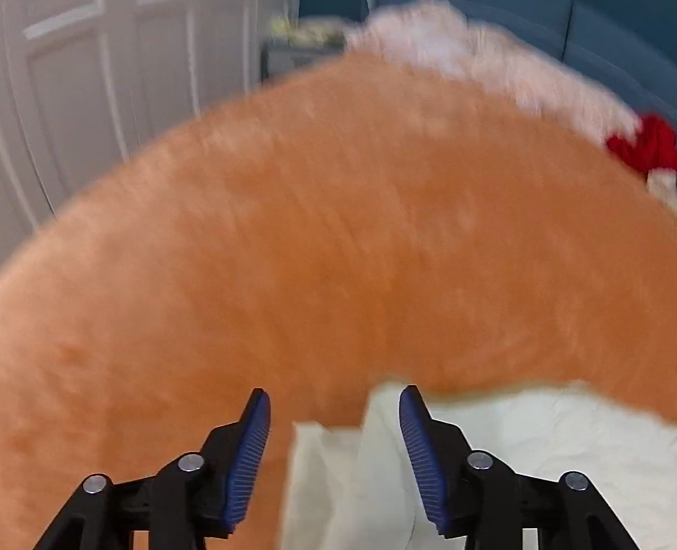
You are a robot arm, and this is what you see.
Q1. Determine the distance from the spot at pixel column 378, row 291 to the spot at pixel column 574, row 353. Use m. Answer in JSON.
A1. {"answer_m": 0.194}

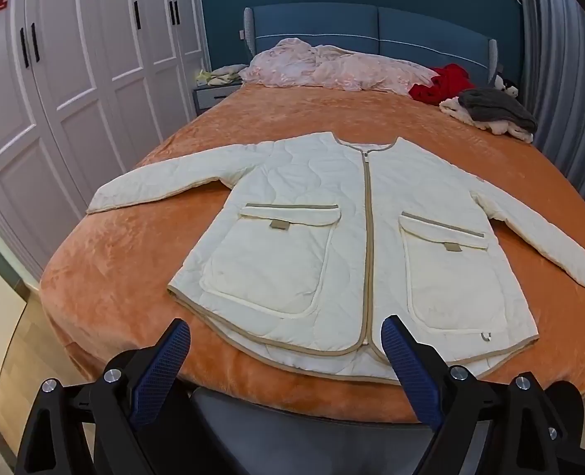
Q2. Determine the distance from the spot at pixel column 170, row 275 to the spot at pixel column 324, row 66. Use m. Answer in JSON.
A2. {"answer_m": 1.431}

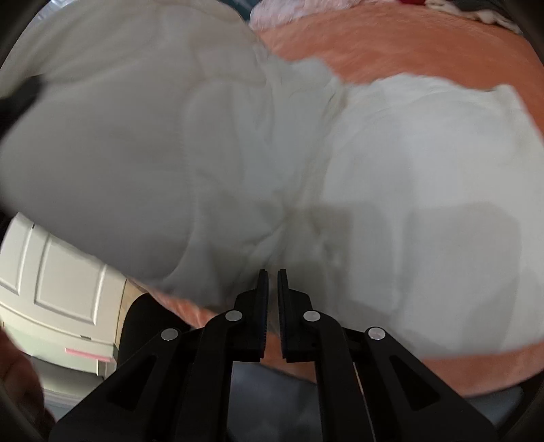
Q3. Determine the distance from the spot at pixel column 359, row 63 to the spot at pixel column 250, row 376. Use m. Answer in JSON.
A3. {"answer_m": 0.521}

